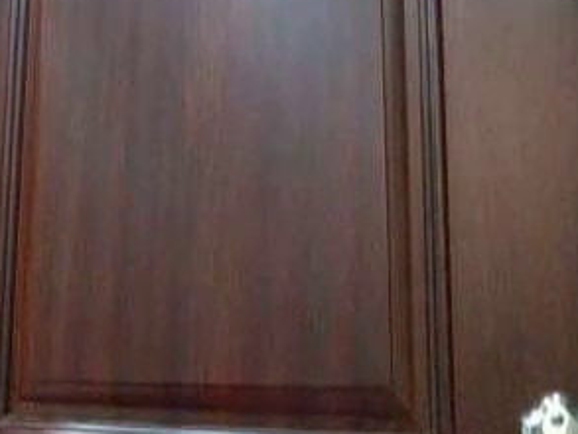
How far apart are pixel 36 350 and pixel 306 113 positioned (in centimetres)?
31.2

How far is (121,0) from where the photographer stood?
0.644 meters

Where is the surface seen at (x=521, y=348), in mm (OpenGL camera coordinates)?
(163, -71, -495)

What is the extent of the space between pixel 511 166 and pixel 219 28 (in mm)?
268

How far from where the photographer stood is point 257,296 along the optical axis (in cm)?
55.3

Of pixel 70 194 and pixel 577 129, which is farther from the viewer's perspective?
pixel 70 194

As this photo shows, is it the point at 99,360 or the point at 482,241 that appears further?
the point at 99,360

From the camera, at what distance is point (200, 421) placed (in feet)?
1.793

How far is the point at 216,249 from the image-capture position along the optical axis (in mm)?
571

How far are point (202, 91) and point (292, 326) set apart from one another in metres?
0.188

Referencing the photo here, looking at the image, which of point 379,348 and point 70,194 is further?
point 70,194

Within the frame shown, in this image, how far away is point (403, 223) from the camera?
0.534 meters

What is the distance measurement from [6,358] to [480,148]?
1.509 feet

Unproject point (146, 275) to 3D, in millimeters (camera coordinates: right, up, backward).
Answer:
(-133, -40, -584)

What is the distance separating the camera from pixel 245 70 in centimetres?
59.3

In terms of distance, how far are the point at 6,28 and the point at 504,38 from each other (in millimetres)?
501

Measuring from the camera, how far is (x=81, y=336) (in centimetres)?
59.0

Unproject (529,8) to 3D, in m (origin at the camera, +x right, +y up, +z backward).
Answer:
(0.180, 0.119, -0.537)

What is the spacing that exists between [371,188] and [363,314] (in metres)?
0.078

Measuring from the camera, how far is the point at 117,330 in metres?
0.582

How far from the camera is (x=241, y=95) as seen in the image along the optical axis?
590 millimetres
